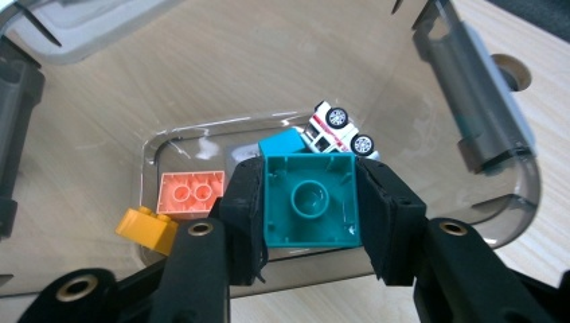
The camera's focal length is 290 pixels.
At what distance from the camera does the yellow-orange brick at <145, 229> appear? Roughly is fine. Write numbers in words.
Answer: one hundred ninety-eight millimetres
Which of these two is further from the camera: the teal brick at <309, 202>, the salmon brick at <188, 195>?
Answer: the salmon brick
Find out if the blue brick at <282, 143> is farther than 100 millimetres from the camera
Answer: yes
Compute the depth of the white toy car at <336, 131> in camera coordinates. Roughly is fine. Write numbers in words.
Answer: two hundred nineteen millimetres
What distance is the surface at <241, 53> from the camera at? Roughly is fine. Write numbers in words.
Answer: three hundred five millimetres
Who's closer to the camera, the surface at <436, 100> or the surface at <202, 80>?
Answer: the surface at <436, 100>
Is distance camera to the surface at <413, 250> smaller than 50 millimetres?
Answer: no
What is the depth value of the surface at <499, 98>? Roughly is fine. Write numbers in words.
Answer: one hundred thirty-five millimetres
